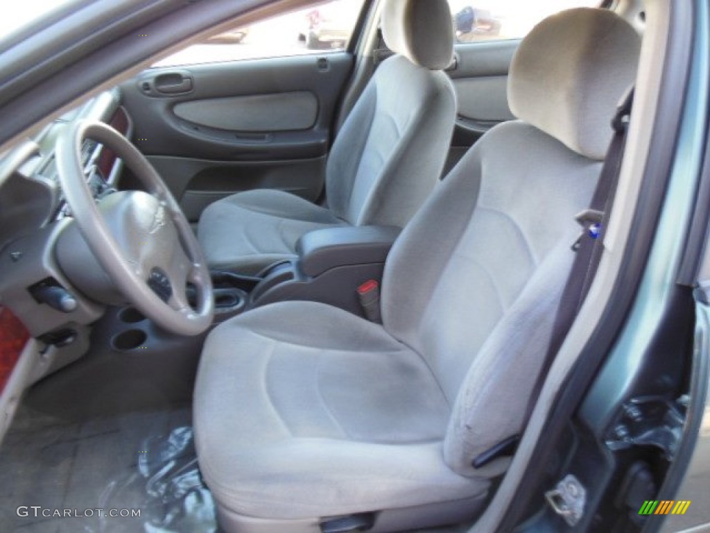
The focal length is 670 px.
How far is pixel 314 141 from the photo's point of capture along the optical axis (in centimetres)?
273

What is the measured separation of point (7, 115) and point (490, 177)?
0.92 m

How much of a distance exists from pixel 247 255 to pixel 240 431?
0.81 m

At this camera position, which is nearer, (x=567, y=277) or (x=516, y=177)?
(x=567, y=277)

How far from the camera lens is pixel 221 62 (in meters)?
2.58

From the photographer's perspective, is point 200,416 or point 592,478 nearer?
point 592,478

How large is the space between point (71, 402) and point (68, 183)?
0.71 metres

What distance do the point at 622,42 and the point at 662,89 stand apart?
182mm

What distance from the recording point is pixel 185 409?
5.82 feet

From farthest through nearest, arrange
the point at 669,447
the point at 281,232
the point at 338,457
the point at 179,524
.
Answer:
the point at 281,232, the point at 179,524, the point at 338,457, the point at 669,447

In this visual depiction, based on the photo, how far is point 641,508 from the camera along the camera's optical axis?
3.18 feet

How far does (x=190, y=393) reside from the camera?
174 cm

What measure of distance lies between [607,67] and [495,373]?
51 cm

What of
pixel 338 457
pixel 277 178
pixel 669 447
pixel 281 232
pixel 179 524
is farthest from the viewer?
pixel 277 178

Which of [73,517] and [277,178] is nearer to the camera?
[73,517]

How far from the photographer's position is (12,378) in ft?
4.17

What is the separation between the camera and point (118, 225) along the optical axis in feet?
4.28

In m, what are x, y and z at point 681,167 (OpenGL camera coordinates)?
(0.43, 0.13, -0.87)

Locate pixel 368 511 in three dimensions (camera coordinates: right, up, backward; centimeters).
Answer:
(2, -44, -119)

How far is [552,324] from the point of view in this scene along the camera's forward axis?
3.52 feet

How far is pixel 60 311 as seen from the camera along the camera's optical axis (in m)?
1.34

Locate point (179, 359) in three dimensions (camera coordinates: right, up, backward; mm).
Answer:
(-433, -230, -1650)

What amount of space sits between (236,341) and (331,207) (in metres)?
0.97
